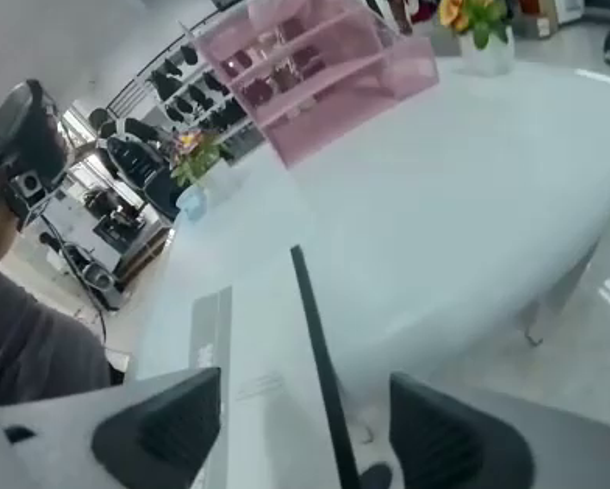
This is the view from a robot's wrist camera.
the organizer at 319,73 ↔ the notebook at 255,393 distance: 41 centimetres
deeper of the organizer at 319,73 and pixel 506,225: the organizer at 319,73
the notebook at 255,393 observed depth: 15 centimetres
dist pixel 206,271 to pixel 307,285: 18 centimetres
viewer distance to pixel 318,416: 12 centimetres
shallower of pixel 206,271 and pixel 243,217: pixel 206,271
